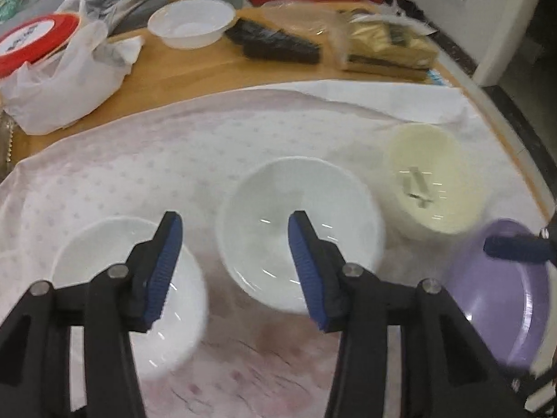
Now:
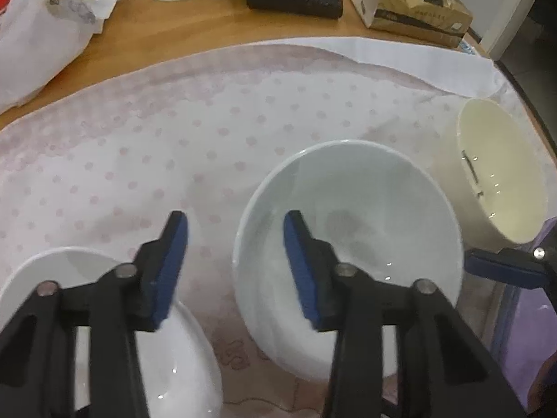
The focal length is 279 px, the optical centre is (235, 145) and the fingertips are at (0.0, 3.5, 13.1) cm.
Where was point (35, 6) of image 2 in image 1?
[83, 53]
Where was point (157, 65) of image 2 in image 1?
[175, 103]
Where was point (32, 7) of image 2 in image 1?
[81, 54]
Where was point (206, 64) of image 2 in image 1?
[211, 103]
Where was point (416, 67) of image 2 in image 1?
[378, 102]
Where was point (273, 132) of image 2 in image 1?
[257, 153]
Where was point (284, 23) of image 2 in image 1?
[273, 69]
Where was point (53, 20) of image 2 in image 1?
[94, 63]
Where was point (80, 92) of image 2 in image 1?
[116, 121]
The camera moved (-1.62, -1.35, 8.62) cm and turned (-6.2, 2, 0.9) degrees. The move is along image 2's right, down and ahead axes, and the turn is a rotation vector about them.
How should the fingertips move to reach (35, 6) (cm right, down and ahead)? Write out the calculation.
Same point in image 1: (83, 53)
Lens distortion: too large to triangulate
Estimated depth ≈ 16.1 cm
Right of the camera ≈ -16.3 cm
Down from the camera ≈ -11.4 cm
Offset = (right, down, depth) − fingertips = (-16.3, -11.4, 16.1) − (0.0, 3.5, 13.1) = (-16.3, -14.9, 3.0) cm
Is that point where the fingertips would close? no
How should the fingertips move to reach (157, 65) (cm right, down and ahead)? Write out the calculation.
Same point in image 1: (175, 103)
Lens distortion: small
Corrected for the turn = (175, 103) rotated by (6.2, -2, -0.9) degrees = (162, 72)
Parallax in y = 72 − 65 = 7 px, too small to triangulate
Estimated depth ≈ 23.2 cm
Right of the camera ≈ -6.9 cm
Down from the camera ≈ -7.1 cm
Offset = (right, down, depth) − fingertips = (-6.9, -7.1, 23.2) − (0.0, 3.5, 13.1) = (-6.9, -10.6, 10.1) cm
Is that point where the fingertips would close? no
